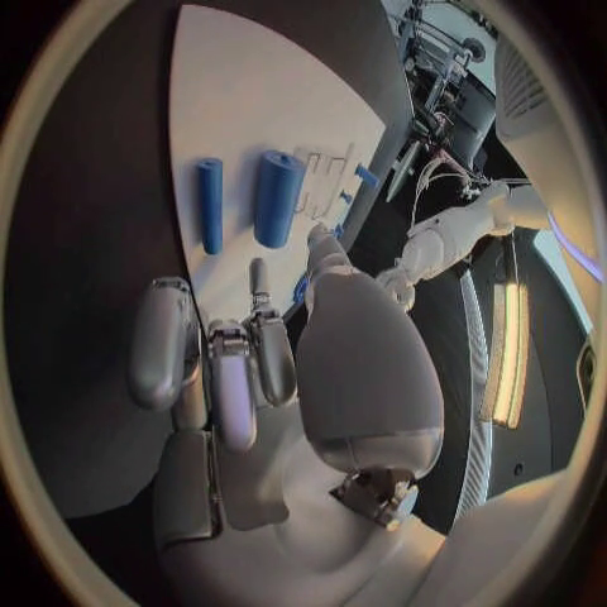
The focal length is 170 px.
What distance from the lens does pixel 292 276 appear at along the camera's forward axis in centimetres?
32.4

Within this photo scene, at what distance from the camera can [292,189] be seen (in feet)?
0.36

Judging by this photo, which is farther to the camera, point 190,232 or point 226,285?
point 226,285

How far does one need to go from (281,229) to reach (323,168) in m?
0.08

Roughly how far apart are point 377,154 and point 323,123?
293 millimetres

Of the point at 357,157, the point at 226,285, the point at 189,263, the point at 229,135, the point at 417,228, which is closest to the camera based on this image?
the point at 229,135

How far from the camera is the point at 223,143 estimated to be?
3.05 inches

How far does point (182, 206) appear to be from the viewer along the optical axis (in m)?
0.08

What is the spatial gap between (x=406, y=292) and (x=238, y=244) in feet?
1.25

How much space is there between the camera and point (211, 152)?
75 mm

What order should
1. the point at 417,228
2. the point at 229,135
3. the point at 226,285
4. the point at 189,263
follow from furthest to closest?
the point at 417,228
the point at 226,285
the point at 189,263
the point at 229,135

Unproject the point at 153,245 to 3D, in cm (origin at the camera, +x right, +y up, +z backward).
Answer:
(-8.8, 2.8, -7.9)

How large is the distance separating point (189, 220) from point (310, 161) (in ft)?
0.36

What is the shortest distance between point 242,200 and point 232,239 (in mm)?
29

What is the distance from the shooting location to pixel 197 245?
107mm

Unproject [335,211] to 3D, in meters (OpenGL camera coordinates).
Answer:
(0.069, 0.136, -0.296)

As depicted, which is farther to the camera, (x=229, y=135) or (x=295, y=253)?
(x=295, y=253)

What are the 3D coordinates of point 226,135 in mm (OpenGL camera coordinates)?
(-42, 78, -76)

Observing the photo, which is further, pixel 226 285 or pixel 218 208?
pixel 226 285

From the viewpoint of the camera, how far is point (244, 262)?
169 millimetres

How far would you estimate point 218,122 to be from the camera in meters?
0.07

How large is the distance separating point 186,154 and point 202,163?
0.01 meters

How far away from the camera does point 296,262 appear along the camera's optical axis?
296mm
